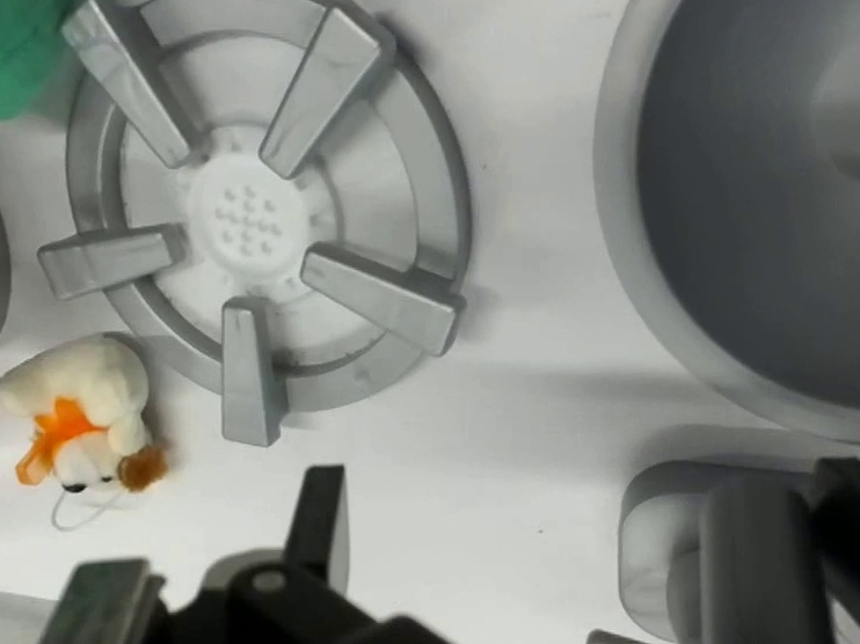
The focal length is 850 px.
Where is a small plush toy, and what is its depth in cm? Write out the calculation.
Location: (75, 389)
Endpoints: (62, 345), (97, 486)
Apparent span = √((97 − 62)² + (486 − 345)²) = 145 px
True span ≈ 5.1 cm
Depth = focal length × true span ÷ apparent span = 850 × 5.1 ÷ 145 = 29.9 cm
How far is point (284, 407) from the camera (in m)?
0.285
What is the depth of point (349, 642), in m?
0.095
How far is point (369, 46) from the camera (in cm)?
21.5
